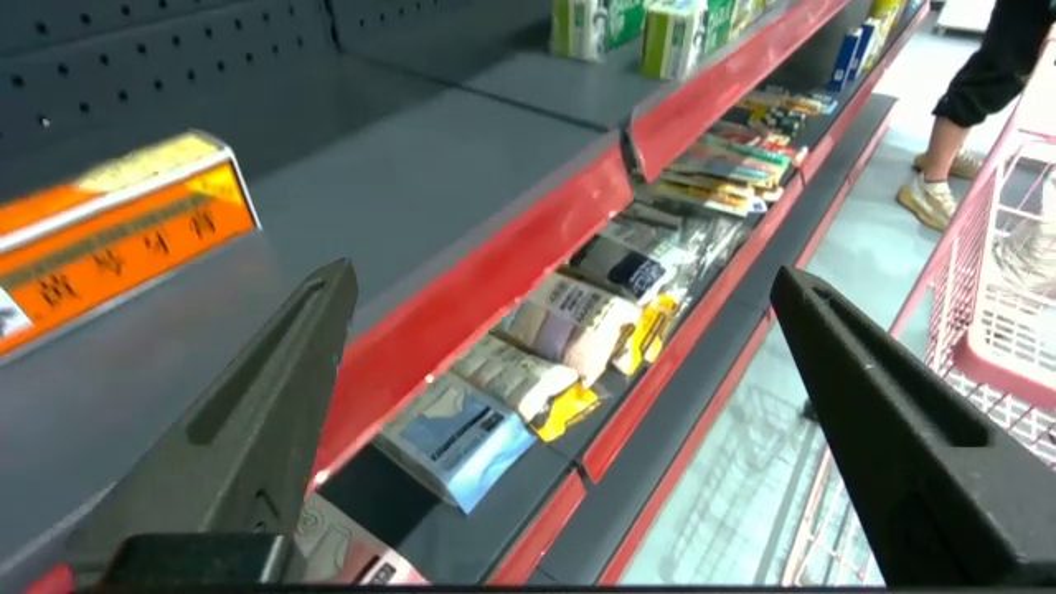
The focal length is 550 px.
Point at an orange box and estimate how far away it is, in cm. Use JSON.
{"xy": [104, 231], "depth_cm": 23.4}
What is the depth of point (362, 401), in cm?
24.1
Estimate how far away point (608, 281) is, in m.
0.766
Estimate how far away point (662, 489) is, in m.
1.065
